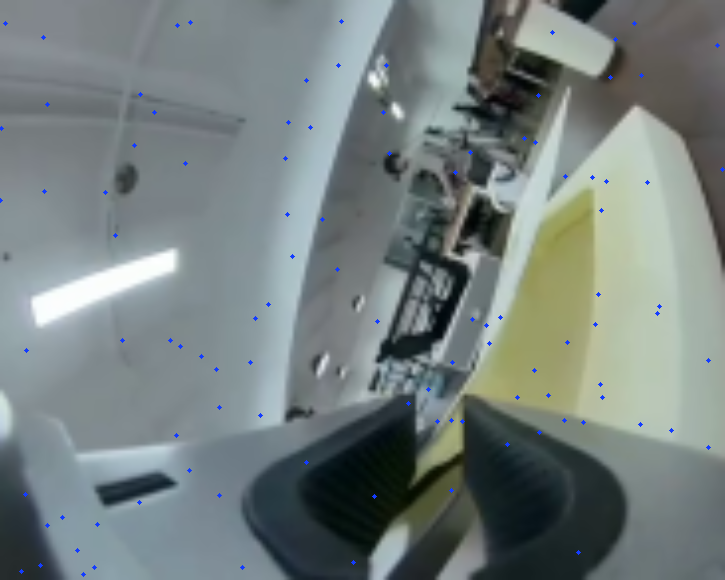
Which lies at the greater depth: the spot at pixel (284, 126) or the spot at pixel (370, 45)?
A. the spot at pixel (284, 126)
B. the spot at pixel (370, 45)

A

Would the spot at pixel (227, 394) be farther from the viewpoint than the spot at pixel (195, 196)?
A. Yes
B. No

A

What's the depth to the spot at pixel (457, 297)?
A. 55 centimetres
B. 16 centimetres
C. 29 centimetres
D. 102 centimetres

A

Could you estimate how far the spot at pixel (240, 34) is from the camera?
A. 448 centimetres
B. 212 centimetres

B

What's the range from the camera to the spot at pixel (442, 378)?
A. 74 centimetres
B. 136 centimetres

A

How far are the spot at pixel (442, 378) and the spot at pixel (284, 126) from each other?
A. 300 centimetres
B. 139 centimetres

A

